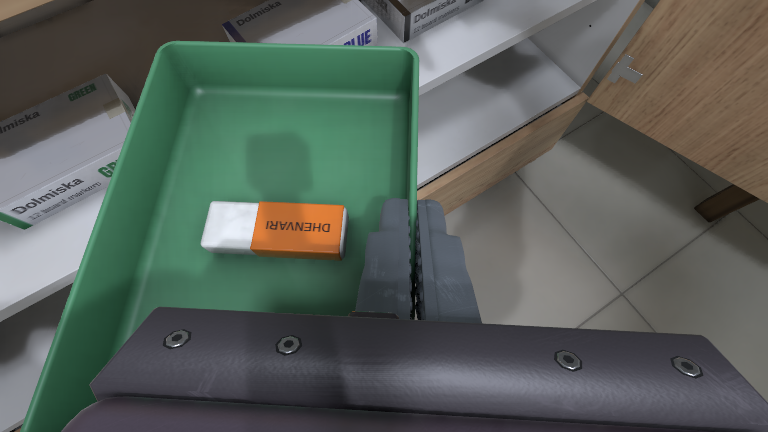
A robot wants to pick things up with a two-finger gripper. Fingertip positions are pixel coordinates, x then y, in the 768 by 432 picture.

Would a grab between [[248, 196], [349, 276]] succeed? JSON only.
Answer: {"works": false, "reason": "slips"}

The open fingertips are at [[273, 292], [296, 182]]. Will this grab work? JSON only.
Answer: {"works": true}

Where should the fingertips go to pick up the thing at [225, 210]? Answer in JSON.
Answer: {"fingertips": [[272, 283], [287, 188]]}

